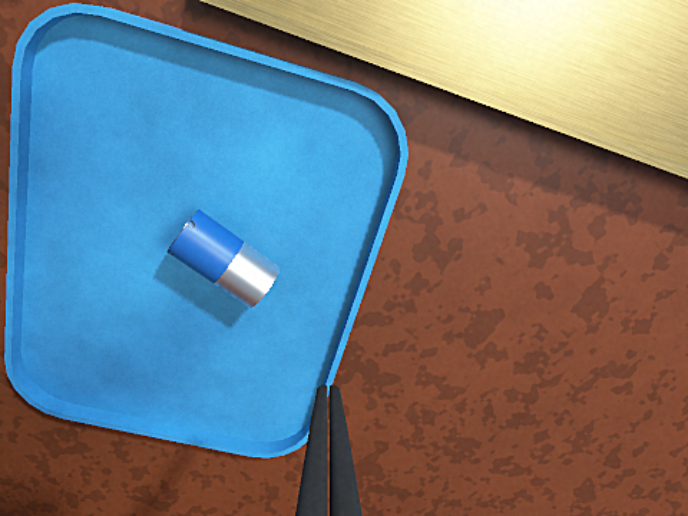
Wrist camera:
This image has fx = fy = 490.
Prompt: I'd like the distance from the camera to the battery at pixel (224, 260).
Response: 0.233 meters

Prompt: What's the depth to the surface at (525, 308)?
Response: 0.283 meters

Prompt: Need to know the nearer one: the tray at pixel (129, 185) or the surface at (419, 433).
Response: the tray at pixel (129, 185)

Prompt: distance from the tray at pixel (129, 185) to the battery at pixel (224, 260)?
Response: 0.062 meters

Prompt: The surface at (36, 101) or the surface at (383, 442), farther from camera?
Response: the surface at (383, 442)

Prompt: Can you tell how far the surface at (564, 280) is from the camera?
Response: 0.276 meters

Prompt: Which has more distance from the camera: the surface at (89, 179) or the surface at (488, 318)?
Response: the surface at (488, 318)

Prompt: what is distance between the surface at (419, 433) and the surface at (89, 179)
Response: 0.242 meters

